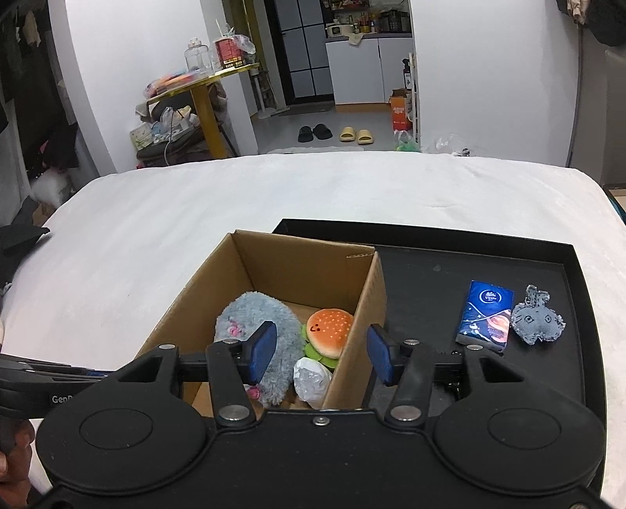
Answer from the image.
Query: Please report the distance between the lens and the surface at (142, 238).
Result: approx. 0.512 metres
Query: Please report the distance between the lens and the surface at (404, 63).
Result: approx. 1.375 metres
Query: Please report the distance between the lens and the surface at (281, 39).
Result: approx. 2.430 metres
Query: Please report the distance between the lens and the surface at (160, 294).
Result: approx. 0.377 metres
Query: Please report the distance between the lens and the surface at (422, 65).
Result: approx. 1.089 metres
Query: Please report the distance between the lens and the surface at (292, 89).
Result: approx. 2.827 metres
